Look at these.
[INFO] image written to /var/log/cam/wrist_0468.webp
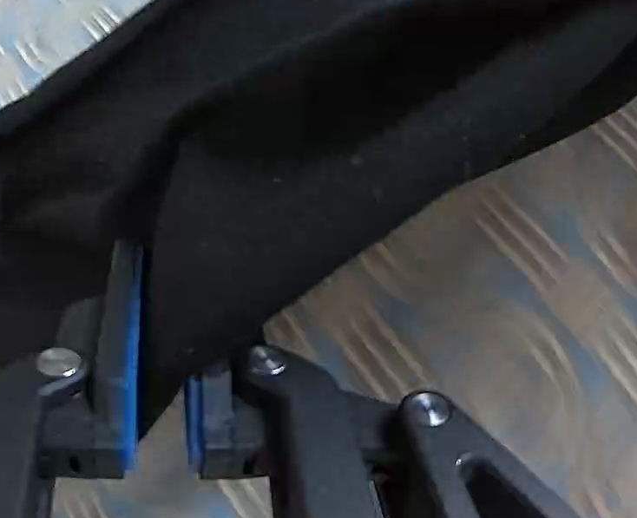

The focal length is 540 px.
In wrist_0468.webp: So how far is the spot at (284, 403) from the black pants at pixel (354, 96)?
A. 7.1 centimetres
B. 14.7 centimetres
A. 7.1 centimetres
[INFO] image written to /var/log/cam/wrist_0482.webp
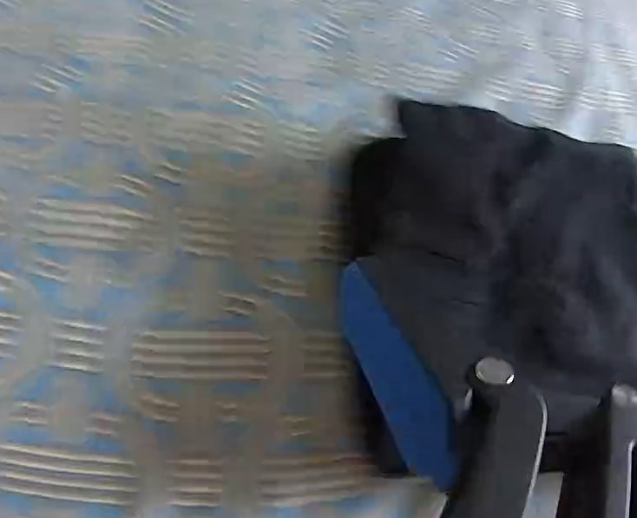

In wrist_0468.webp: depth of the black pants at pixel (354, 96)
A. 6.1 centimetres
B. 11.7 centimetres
B. 11.7 centimetres
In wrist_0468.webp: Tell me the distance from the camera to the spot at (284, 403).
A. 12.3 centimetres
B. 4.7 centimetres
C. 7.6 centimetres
C. 7.6 centimetres
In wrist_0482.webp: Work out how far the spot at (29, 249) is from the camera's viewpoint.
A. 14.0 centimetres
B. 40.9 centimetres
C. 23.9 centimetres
C. 23.9 centimetres
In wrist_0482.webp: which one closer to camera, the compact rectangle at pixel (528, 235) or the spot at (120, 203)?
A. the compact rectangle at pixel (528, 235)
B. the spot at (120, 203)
B. the spot at (120, 203)
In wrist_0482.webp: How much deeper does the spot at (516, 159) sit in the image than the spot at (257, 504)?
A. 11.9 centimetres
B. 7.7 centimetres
B. 7.7 centimetres
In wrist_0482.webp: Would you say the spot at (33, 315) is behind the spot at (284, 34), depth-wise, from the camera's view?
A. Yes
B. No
B. No
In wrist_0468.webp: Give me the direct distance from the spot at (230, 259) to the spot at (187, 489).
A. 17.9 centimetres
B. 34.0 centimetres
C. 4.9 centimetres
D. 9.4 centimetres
D. 9.4 centimetres
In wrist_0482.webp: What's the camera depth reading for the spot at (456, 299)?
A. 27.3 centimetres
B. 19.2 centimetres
A. 27.3 centimetres
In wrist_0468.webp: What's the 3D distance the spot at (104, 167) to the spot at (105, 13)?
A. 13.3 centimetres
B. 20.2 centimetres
A. 13.3 centimetres
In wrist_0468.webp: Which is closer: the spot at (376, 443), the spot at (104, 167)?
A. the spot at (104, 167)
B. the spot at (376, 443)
B. the spot at (376, 443)
